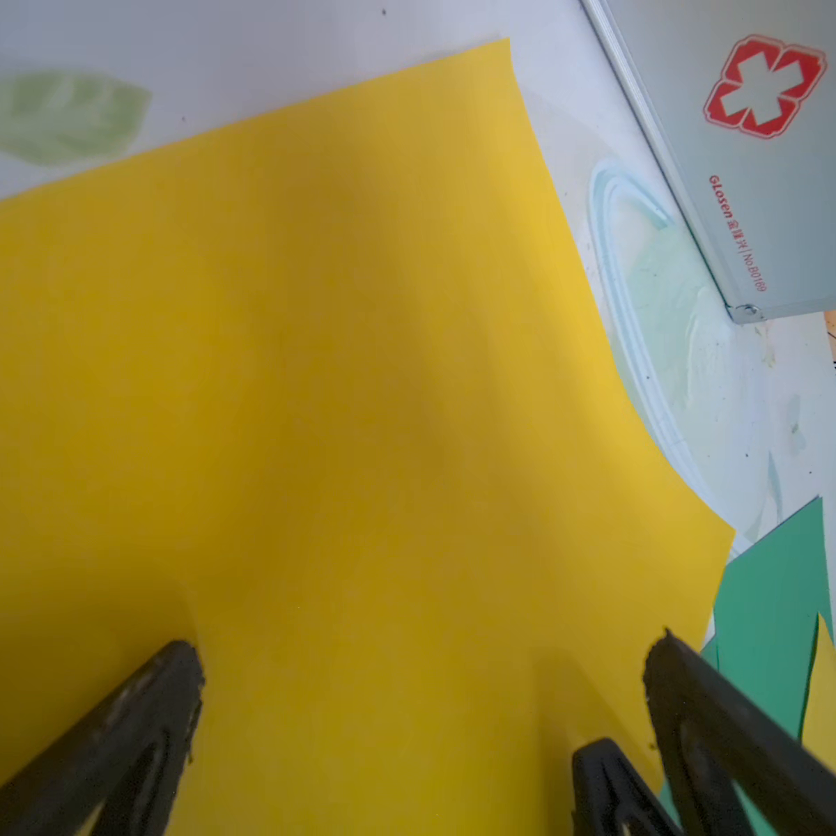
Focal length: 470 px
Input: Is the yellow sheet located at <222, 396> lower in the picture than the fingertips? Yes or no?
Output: No
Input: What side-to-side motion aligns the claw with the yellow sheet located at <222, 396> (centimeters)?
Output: 4.5 cm left
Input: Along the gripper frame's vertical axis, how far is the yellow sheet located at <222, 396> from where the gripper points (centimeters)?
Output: 4.4 cm up
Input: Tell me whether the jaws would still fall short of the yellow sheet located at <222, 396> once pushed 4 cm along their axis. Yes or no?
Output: No
